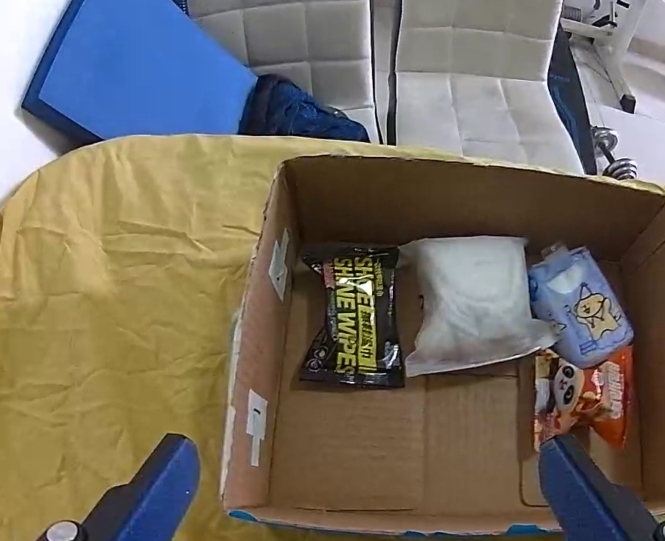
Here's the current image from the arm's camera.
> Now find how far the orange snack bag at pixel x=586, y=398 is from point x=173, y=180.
The direct distance between point x=173, y=180 and the orange snack bag at pixel x=586, y=398 works out to 452 millimetres.
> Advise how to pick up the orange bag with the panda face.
Grip it gently so that the thin wrapper doesn't tear and whatever is inside isn't crushed.
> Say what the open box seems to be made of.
The open box seems to be made of brown cardboard.
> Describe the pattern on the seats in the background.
The pale seats have a grid of lines that divides them into padded squares.
